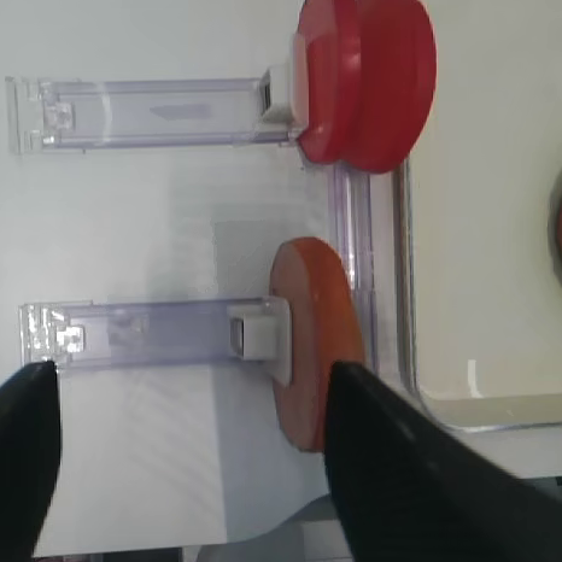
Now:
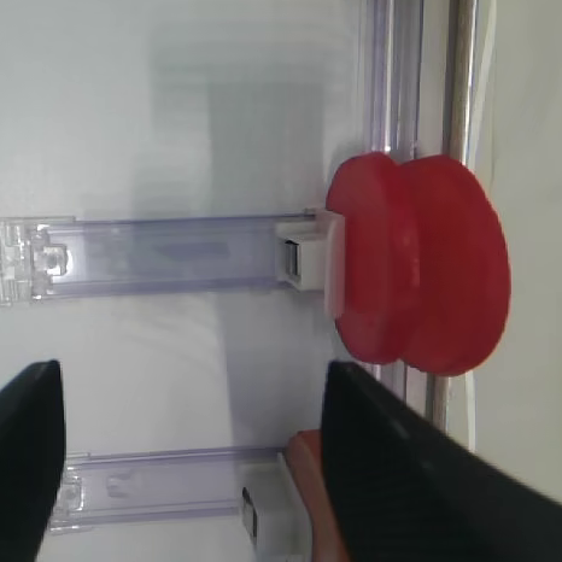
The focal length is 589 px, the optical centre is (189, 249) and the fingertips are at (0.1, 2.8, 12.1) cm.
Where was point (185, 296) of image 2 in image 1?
[175, 151]
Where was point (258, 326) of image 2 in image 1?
[239, 180]
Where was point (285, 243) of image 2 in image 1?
[258, 91]
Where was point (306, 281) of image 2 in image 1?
[276, 102]
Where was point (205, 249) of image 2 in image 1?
[191, 110]
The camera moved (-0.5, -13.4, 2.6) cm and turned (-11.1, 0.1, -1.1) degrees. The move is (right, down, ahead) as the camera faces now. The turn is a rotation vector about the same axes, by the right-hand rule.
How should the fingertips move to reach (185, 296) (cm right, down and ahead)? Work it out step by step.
Same point in image 1: (175, 151)
Lens distortion: small
With the camera's turn undone = (175, 151) rotated by (11.1, -0.1, 1.1) degrees = (176, 28)
Parallax in y = 28 − 296 = -268 px
Pixels from centre = 28 − 249 = -221 px
Depth = (focal length × move down − pixels from centre × move ahead) / parallax = (589 × (-13.4) − (-221) × 2.6) / (-268) = (-7892.6 − (-574.6)) / (-268) = -7318 / (-268) = 27.3 cm
Right of the camera = (x − centre x) × depth / focal length = (185 − 189) × 27.3 / 589 = -0.2 cm
Down from the camera = (y − centre y) × depth / focal length = (296 − 249) × 27.3 / 589 = 2.2 cm
From the fingertips = (right, down, depth) − fingertips = (-0.2, 2.2, 27.3) − (0.1, 2.8, 12.1) = (-0.3, -0.6, 15.2) cm
Between the fingers? no
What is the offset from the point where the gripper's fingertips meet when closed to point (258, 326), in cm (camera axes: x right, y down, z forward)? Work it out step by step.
Same point in image 1: (239, 180)
Lens distortion: small
With the camera's turn undone = (239, 180) rotated by (11.1, -0.1, 1.1) degrees = (243, 61)
Parallax in y = 61 − 326 = -265 px
Pixels from centre = 61 − 249 = -188 px
Depth = (focal length × move down − pixels from centre × move ahead) / parallax = (589 × (-13.4) − (-188) × 2.6) / (-265) = (-7892.6 − (-488.8)) / (-265) = -7403.8 / (-265) = 27.9 cm
Right of the camera = (x − centre x) × depth / focal length = (258 − 189) × 27.9 / 589 = 3.3 cm
Down from the camera = (y − centre y) × depth / focal length = (326 − 249) × 27.9 / 589 = 3.6 cm
From the fingertips = (right, down, depth) − fingertips = (3.3, 3.6, 27.9) − (0.1, 2.8, 12.1) = (3.2, 0.8, 15.8) cm
Between the fingers? no
